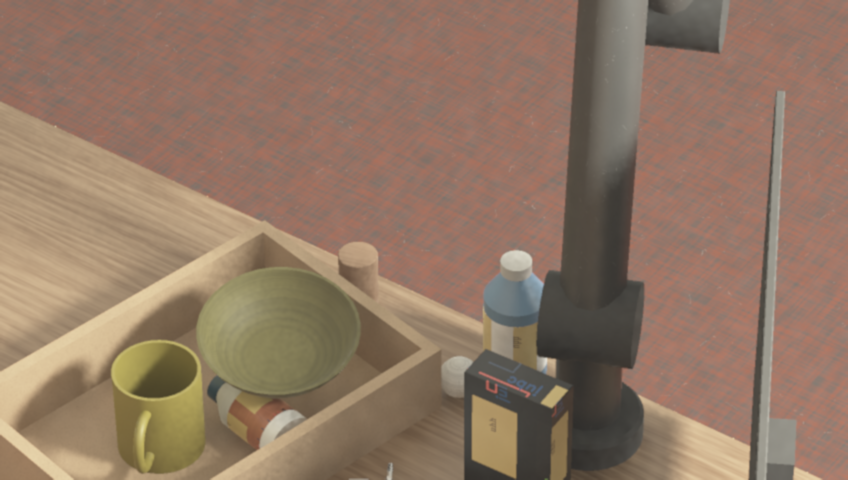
Question: If I'm looking through this camera, how far away is the cylinder at (360,267)? Measure in m. Number only.
Answer: 3.45

Question: What's the depth of the bottle at (513,311) in this frame? Measure in m. Number only.
Answer: 3.34

Question: Tell me if point (593,452) is beyond 6 m from the camera. Write 1 for yes and 0 for no.
Answer: 0

Question: what is distance of the ball at (454,376) to the camera
Measure in m. Number only.
Answer: 3.37

Question: Point (656,396) or point (40,147), farther from camera?
Answer: point (656,396)

Question: depth of the mug at (158,406)
Measure in m. Number only.
Answer: 3.25

